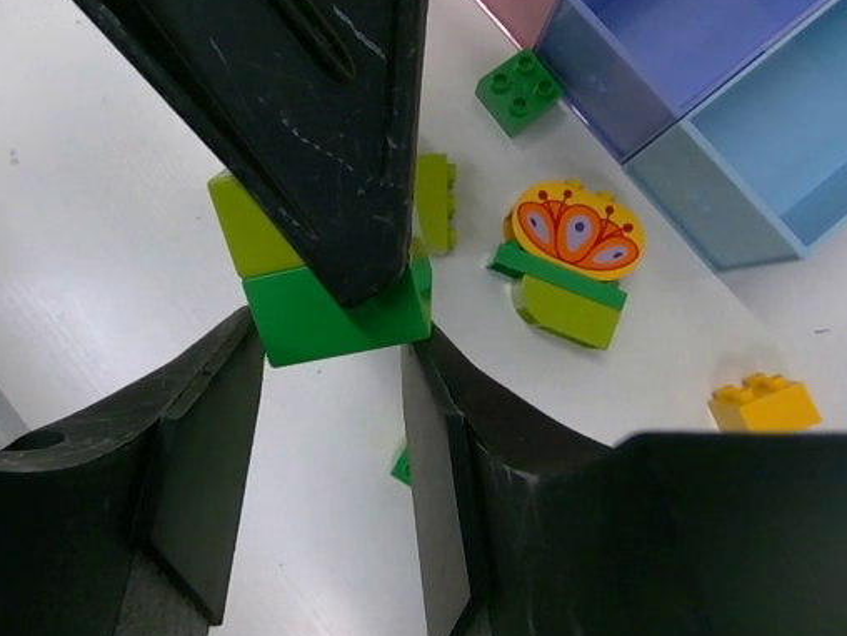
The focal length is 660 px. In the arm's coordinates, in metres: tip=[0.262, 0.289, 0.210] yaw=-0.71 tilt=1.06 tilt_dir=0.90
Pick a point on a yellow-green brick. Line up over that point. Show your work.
Yellow-green brick: at (260, 251)
Spot straight below the gripper: (329, 323)
Offset right in the image ≈ -0.008 m
Offset up in the image ≈ 0.011 m
Image right, in the arm's axes = (cos(yaw), sin(yaw)) = (cos(-0.71), sin(-0.71)) = (0.758, -0.652)
Image up, in the arm's axes = (-sin(yaw), cos(yaw)) = (0.652, 0.758)
Move = offset right * image right + offset up * image up = -0.008 * (0.758, -0.652) + 0.011 * (0.652, 0.758) = (0.001, 0.014) m
Target = tip + move = (0.262, 0.289) + (0.001, 0.014) = (0.263, 0.303) m
Length of the move = sqrt(0.001^2 + 0.014^2) = 0.014 m
Lined up to begin with (within 0.02 m)? 0.014 < 0.02, so yes
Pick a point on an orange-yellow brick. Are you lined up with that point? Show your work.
Orange-yellow brick: at (776, 403)
Spot straight below the gripper: (329, 323)
Offset right in the image ≈ 0.182 m
Offset up in the image ≈ -0.027 m
Image right, in the arm's axes = (cos(yaw), sin(yaw)) = (cos(-0.71), sin(-0.71)) = (0.758, -0.652)
Image up, in the arm's axes = (-sin(yaw), cos(yaw)) = (0.652, 0.758)
Move = offset right * image right + offset up * image up = 0.182 * (0.758, -0.652) + (-0.027) * (0.652, 0.758) = (0.120, -0.139) m
Target = tip + move = (0.262, 0.289) + (0.120, -0.139) = (0.382, 0.150) m
Length of the move = sqrt(0.120^2 + (-0.139)^2) = 0.184 m
Lined up (within 0.02 m)? 0.184 >= 0.02, so no
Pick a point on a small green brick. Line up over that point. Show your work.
Small green brick: at (519, 92)
Spot straight below the gripper: (329, 323)
Offset right in the image ≈ 0.076 m
Offset up in the image ≈ 0.127 m
Image right, in the arm's axes = (cos(yaw), sin(yaw)) = (cos(-0.71), sin(-0.71)) = (0.758, -0.652)
Image up, in the arm's axes = (-sin(yaw), cos(yaw)) = (0.652, 0.758)
Move = offset right * image right + offset up * image up = 0.076 * (0.758, -0.652) + 0.127 * (0.652, 0.758) = (0.140, 0.047) m
Target = tip + move = (0.262, 0.289) + (0.140, 0.047) = (0.402, 0.336) m
Length of the move = sqrt(0.140^2 + 0.047^2) = 0.148 m
Lined up to begin with (within 0.02 m)? 0.148 >= 0.02, so no
